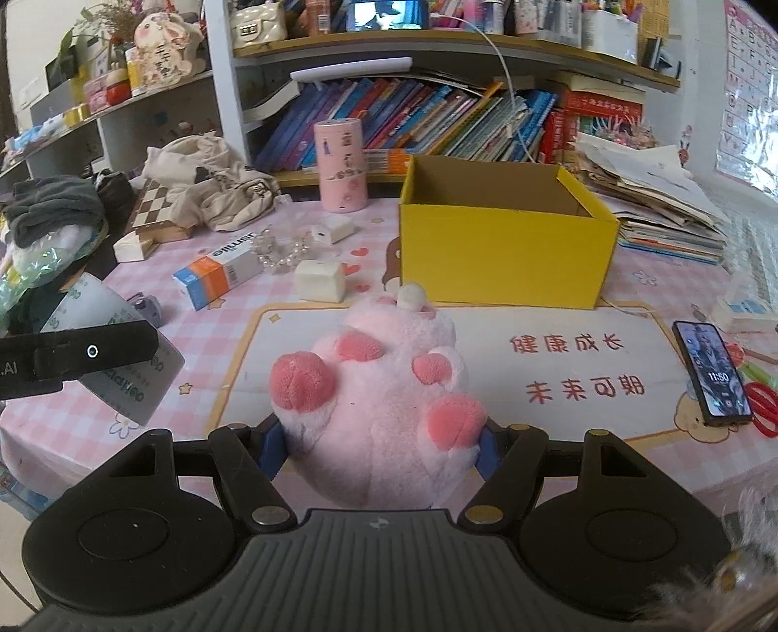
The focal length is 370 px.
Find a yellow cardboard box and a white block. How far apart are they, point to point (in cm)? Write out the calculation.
Yellow cardboard box: at (498, 233), depth ≈ 34.5 cm
White block: at (317, 279), depth ≈ 40.5 cm
Offset across the image ≈ 19.4 cm
Depth offset = 40.5 − 34.5 = 6.0 cm
Straight-line distance = √(offset across the image² + depth offset²) = √(19.4² + 6.0²) = 20.3 cm
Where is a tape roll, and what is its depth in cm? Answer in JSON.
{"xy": [133, 389], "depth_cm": 14.0}
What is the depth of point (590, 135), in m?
0.597
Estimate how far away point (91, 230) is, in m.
0.543
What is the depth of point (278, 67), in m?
0.732
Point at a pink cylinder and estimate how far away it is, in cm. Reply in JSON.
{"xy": [341, 163], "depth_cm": 56.5}
